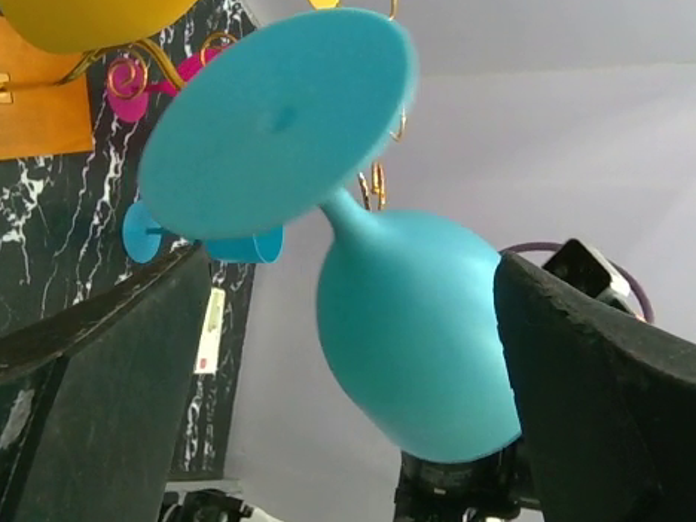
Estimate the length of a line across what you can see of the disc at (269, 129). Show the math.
Actual size ≈ 7.3 cm
Edge pixels: (153, 216), (403, 29)
Size in the image = √((403 − 153)² + (216 − 29)²) = 312 px
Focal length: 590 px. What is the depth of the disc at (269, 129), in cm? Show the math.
Depth = focal length × actual size / size in the image = 590 × 7.3 / 312 = 13.8 cm
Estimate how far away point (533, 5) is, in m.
0.945
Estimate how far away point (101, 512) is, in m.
0.088
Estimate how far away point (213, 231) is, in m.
0.124
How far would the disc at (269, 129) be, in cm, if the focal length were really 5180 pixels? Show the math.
Depth = focal length × actual size / size in the image = 5180 × 7.3 / 312 = 121.2 cm
